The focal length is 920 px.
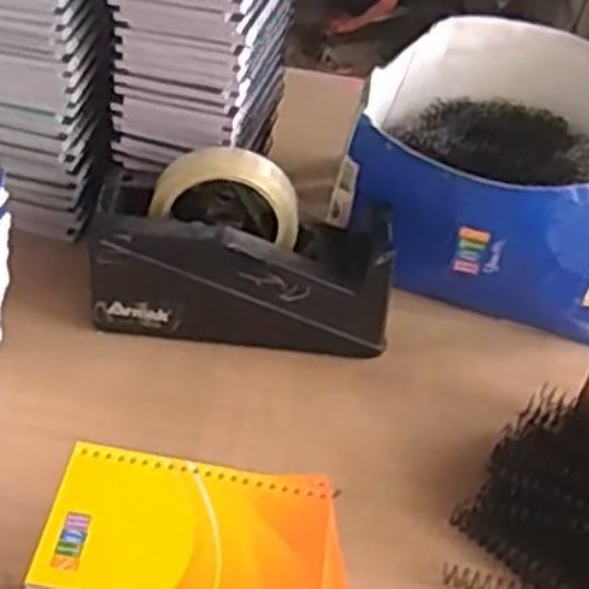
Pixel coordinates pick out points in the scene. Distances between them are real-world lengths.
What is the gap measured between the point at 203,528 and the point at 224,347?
24.4 cm

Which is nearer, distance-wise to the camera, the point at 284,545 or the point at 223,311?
the point at 284,545

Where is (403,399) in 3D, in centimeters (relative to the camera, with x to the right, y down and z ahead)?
(7.7, 7.4, 65.5)

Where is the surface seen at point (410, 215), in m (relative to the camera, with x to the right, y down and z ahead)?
(0.083, -0.057, 0.666)

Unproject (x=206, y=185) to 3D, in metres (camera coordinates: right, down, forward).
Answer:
(-0.060, -0.075, 0.625)

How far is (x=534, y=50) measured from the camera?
798mm

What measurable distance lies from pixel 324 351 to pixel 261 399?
0.07m

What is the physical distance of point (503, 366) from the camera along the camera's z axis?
0.69 meters

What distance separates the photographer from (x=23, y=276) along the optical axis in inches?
27.21

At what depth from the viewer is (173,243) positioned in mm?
608

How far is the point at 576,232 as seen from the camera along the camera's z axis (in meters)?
0.64

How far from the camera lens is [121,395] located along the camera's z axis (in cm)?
62.2

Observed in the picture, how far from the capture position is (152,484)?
1.503ft

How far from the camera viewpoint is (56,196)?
70.1 cm

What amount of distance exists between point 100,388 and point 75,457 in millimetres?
162

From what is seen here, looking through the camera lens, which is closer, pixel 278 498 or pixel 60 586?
pixel 60 586

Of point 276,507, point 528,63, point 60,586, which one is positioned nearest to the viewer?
point 60,586

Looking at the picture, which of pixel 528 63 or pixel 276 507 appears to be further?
pixel 528 63

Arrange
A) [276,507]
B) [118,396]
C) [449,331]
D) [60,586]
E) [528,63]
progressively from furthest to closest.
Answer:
[528,63]
[449,331]
[118,396]
[276,507]
[60,586]

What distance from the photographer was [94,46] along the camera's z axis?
667 millimetres

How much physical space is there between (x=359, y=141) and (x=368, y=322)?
5.11 inches

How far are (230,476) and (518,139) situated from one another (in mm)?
448

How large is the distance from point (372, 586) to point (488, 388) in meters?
0.20
